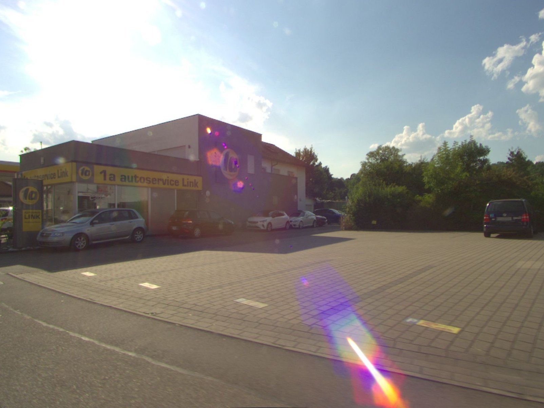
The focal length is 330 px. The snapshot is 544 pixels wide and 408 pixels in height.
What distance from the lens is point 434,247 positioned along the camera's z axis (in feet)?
38.5

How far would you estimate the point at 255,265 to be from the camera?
8576mm

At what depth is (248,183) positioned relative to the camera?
24171 millimetres

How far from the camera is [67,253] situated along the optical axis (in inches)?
458

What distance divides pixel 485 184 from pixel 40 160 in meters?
23.6

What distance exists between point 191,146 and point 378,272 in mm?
15913

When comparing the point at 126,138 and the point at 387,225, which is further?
the point at 126,138

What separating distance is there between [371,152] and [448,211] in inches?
444

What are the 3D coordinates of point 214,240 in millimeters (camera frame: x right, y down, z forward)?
(-2762, 1710, 15930)

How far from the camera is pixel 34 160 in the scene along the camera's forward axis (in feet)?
54.9

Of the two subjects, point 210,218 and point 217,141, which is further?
point 217,141

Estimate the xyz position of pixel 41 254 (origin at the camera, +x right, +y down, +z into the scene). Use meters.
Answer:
(-7.99, 1.69, 11.39)

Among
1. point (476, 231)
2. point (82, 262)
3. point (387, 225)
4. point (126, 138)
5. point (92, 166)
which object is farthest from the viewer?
point (126, 138)

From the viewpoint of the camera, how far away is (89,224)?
1262cm

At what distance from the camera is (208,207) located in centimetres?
2077

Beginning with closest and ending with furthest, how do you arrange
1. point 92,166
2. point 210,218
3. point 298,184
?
point 92,166, point 210,218, point 298,184

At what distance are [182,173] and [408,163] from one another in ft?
67.1

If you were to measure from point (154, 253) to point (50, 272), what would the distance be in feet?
11.8

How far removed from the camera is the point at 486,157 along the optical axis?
2743cm

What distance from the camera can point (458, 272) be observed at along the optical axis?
692cm

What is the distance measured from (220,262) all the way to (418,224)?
51.9 ft

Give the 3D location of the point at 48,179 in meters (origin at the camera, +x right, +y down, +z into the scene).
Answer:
(-10.38, -1.08, 15.34)
